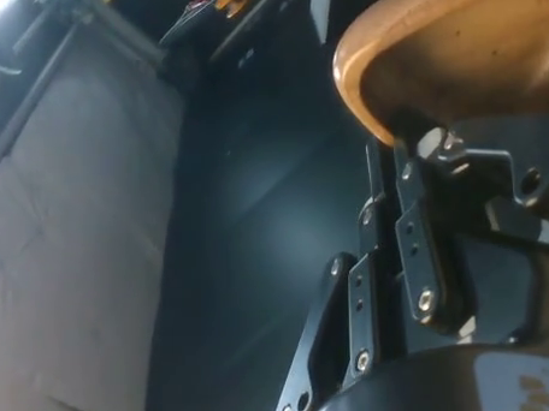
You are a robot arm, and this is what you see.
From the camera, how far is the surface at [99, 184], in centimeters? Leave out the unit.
325.1

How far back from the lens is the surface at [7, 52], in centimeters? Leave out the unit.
349.4

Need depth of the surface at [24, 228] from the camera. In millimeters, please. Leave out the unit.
2671

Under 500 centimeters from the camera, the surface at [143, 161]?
yep

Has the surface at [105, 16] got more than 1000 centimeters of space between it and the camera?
nope

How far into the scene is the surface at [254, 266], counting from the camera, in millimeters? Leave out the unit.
2535

